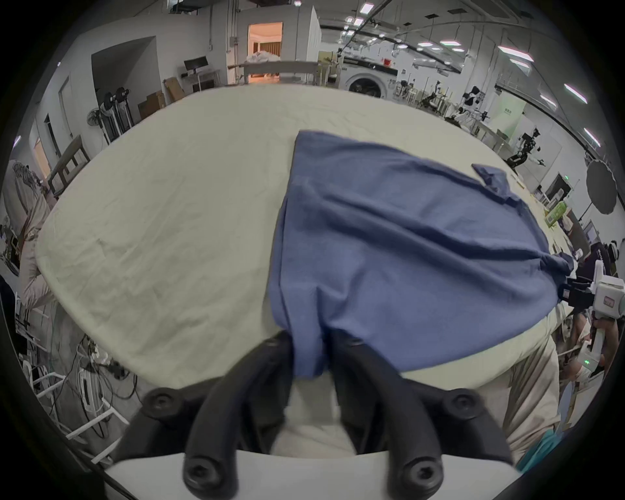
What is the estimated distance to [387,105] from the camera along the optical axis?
1.891 feet

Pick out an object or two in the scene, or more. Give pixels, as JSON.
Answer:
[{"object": "shirt", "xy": [407, 253]}]

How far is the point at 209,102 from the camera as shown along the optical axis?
0.441 meters
